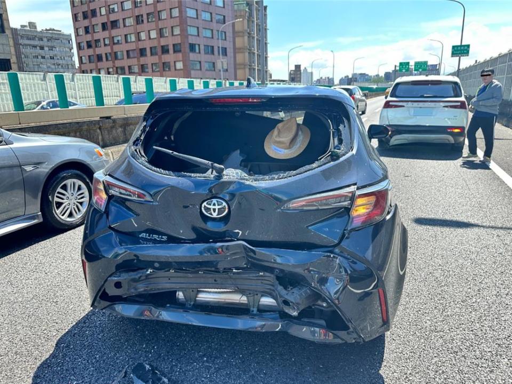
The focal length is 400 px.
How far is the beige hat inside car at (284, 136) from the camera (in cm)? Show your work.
Opposite edges: (270, 157), (303, 124)
Actual size ~ 33.4 cm
Size in pixels = sqrt((303 - 270)**2 + (157 - 124)**2) = 47 px
Distance = focal length * actual size / size in pixels = 400 * 33.4 / 47 = 284.3 cm
